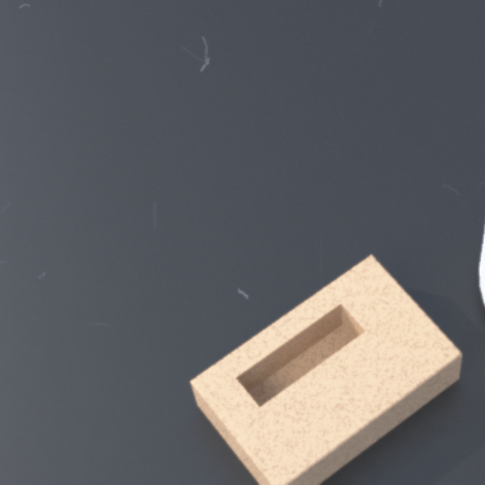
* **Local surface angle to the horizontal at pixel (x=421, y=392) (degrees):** 89
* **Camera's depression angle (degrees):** 60
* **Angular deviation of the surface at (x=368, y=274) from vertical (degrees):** 90
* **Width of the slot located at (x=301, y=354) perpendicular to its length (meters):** 0.013
